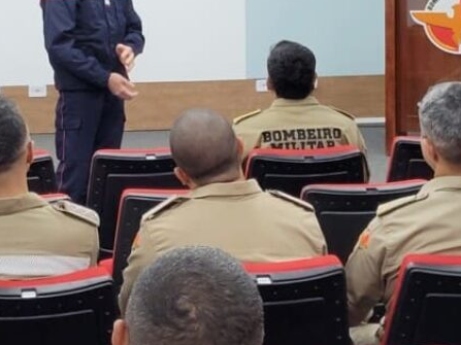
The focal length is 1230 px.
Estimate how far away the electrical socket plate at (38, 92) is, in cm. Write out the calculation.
Opposite edges: (27, 91), (46, 91)
Actual span ≈ 14.3 cm
Span in the image = 46 − 27 = 19 px
Distance = focal length × actual span ÷ span in the image = 1230 × 14.3 ÷ 19 = 925.7 cm
